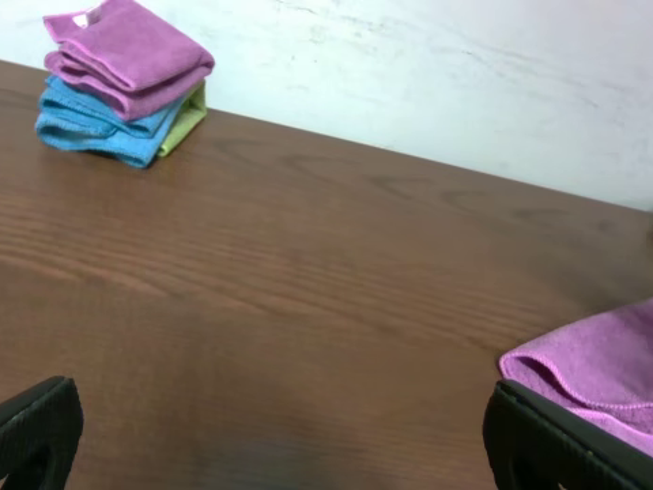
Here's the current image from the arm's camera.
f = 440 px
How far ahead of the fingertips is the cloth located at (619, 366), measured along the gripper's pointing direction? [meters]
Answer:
0.212 meters
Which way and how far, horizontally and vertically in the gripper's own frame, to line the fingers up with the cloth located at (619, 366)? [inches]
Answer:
11.1 inches right, 7.0 inches down
